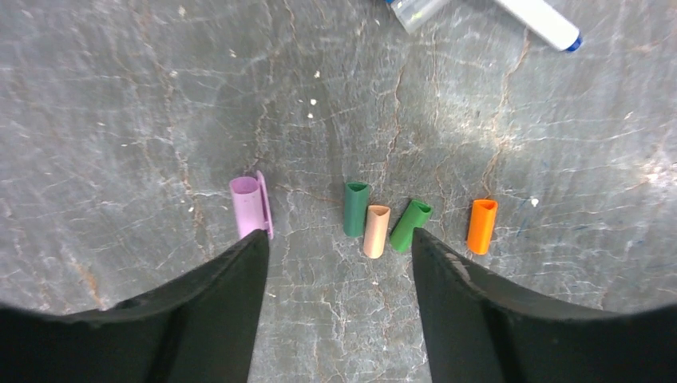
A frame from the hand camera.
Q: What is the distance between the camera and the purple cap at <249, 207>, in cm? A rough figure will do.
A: about 18 centimetres
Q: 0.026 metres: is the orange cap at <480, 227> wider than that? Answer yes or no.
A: no
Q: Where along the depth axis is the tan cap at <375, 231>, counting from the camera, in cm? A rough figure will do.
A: about 19 centimetres
